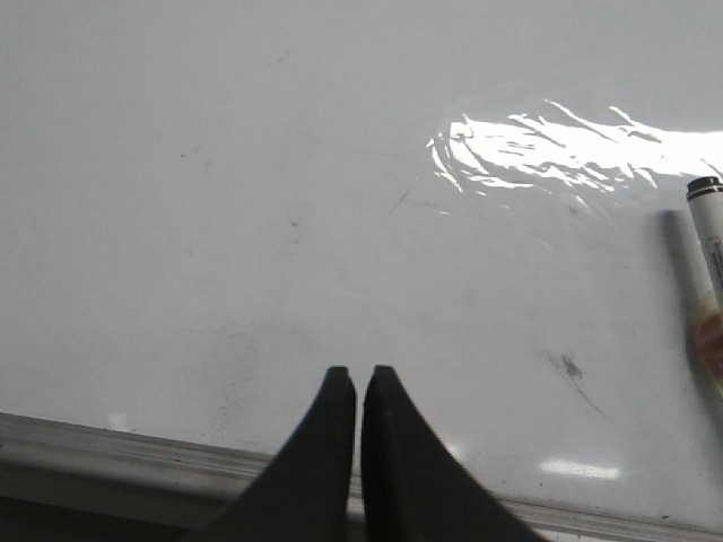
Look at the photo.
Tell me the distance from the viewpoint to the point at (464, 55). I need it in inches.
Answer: 11.3 inches.
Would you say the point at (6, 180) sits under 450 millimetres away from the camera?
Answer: Yep.
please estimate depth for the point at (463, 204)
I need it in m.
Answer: 0.264 metres.
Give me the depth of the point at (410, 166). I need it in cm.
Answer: 27.0 centimetres.
